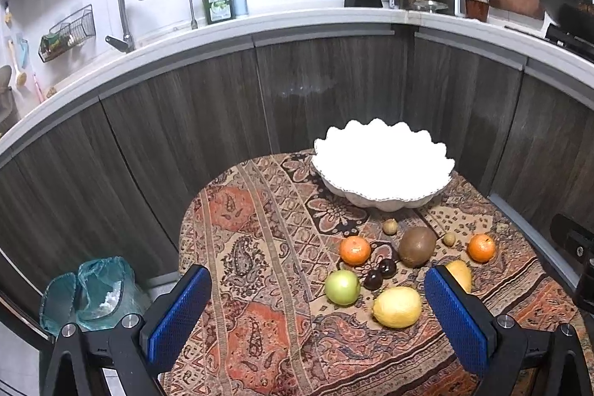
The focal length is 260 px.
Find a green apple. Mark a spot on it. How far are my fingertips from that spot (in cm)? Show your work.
Where the fingertips would meet: at (317, 260), depth ~ 13.1 cm
Green apple: at (342, 287), depth ~ 31.4 cm
Ahead = object depth - fingertip depth = 31.4 - 13.1 = 18.3 cm
Right of the fingertips ~ 3.2 cm
Down from the fingertips ~ 8.5 cm
Distance = sqrt(ahead**2 + right**2 + down**2) = sqrt(18.3**2 + 3.2**2 + 8.5**2) = 20.4 cm
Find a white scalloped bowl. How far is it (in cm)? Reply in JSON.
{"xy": [384, 177], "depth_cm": 53.1}
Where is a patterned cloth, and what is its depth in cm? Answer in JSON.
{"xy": [258, 336], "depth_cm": 29.6}
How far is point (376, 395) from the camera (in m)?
0.23
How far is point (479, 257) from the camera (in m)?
0.34
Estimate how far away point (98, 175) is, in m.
0.51
